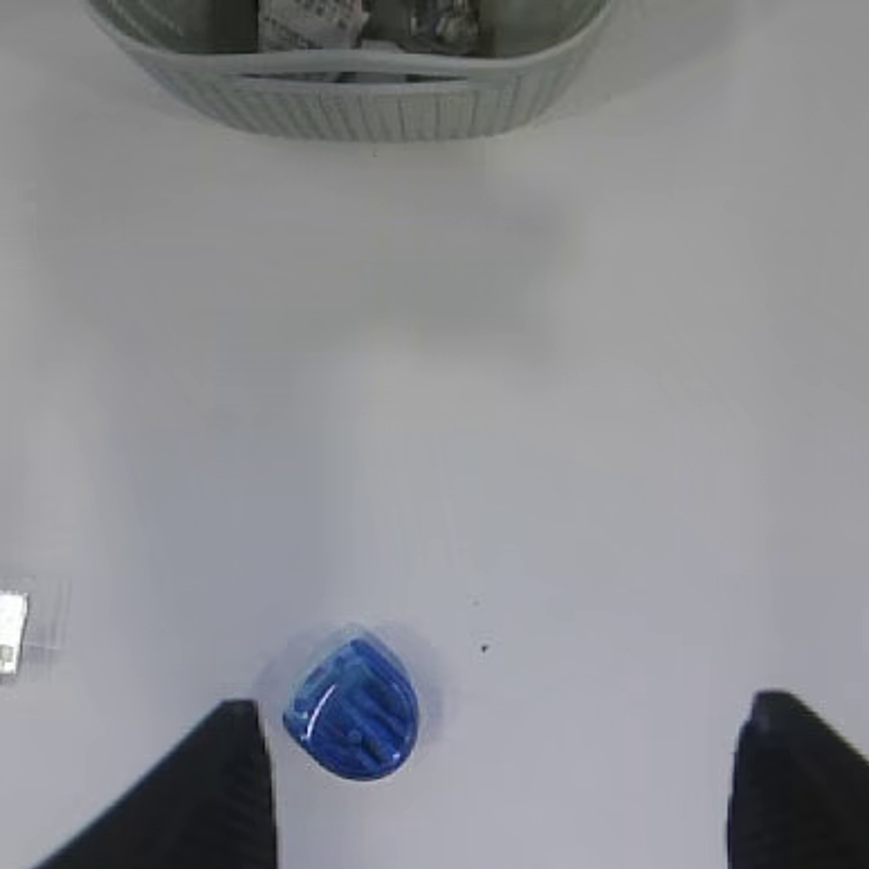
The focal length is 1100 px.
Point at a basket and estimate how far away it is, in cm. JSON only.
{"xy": [286, 95], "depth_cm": 29.3}
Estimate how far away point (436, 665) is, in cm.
36.8
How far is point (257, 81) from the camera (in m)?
0.29
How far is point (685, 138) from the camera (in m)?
0.38
